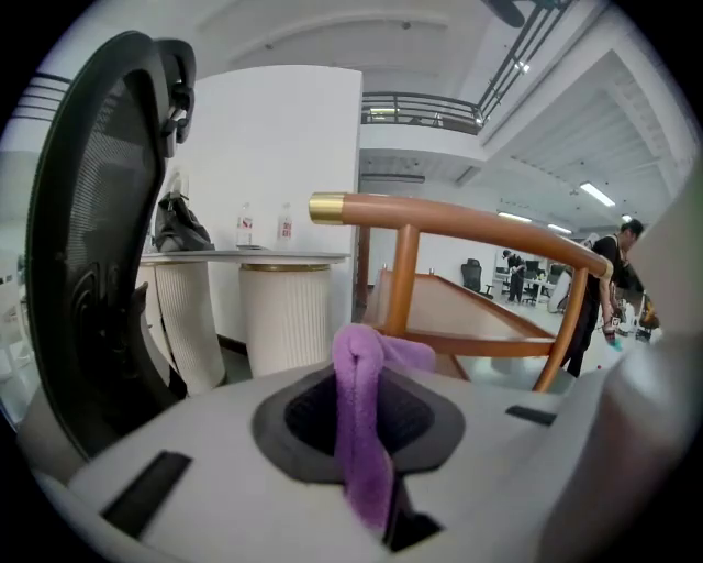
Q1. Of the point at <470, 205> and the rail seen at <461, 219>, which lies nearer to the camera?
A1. the rail seen at <461, 219>

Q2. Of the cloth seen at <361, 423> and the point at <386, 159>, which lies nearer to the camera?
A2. the cloth seen at <361, 423>

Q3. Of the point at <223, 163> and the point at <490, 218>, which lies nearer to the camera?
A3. the point at <490, 218>

